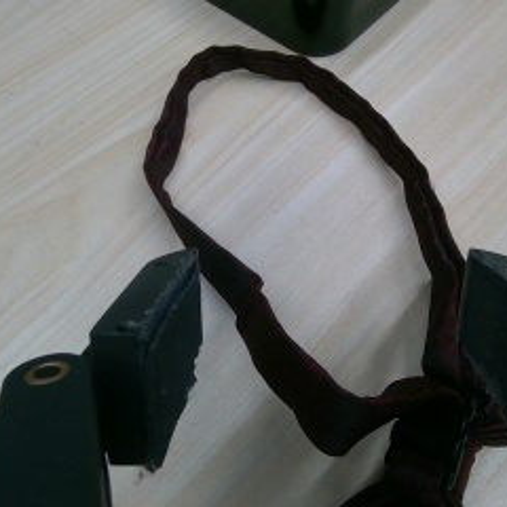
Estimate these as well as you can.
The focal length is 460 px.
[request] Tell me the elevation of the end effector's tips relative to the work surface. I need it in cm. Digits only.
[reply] 4.5
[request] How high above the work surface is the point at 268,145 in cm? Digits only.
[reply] 0.0
